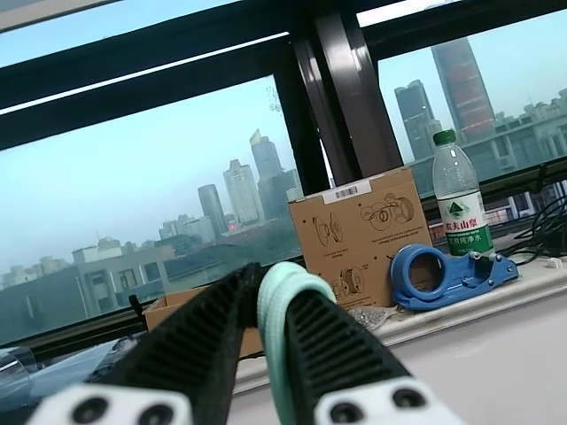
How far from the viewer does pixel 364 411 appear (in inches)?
2.90

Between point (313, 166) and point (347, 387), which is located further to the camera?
point (313, 166)

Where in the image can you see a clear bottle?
[458,213]

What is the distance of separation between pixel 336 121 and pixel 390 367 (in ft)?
1.50

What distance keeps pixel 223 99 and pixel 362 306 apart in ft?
1.34

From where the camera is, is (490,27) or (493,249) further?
(490,27)

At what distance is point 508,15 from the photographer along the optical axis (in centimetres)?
62.0

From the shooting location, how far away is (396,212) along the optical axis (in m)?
0.42

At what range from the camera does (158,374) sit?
8.6cm

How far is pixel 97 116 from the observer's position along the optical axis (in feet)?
2.09

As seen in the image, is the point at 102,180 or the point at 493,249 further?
the point at 102,180

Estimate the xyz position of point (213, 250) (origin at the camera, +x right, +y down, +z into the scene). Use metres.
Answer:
(-0.111, 0.072, 0.667)

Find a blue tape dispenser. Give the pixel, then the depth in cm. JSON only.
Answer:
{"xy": [447, 270], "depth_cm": 39.1}

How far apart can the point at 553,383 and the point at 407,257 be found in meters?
0.15

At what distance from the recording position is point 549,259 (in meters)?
0.38

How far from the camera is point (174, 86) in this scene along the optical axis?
0.63 metres

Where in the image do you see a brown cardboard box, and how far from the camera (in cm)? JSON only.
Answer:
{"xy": [359, 235], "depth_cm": 42.1}

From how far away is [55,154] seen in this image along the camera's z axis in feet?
2.19

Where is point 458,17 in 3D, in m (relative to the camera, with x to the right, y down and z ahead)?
(0.270, -0.288, 0.613)

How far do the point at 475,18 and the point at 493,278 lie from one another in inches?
17.43
